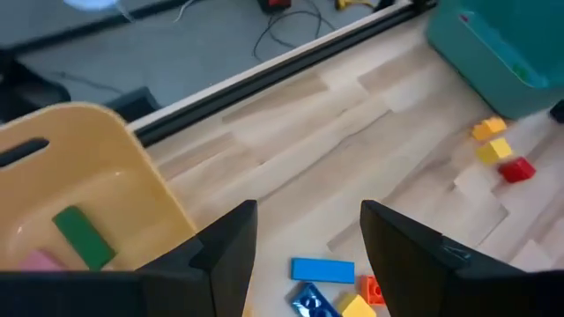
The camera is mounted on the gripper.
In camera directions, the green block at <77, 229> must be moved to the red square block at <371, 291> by 0.325 meters to the right, 0.078 meters down and 0.024 meters forward.
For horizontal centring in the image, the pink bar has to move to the right.
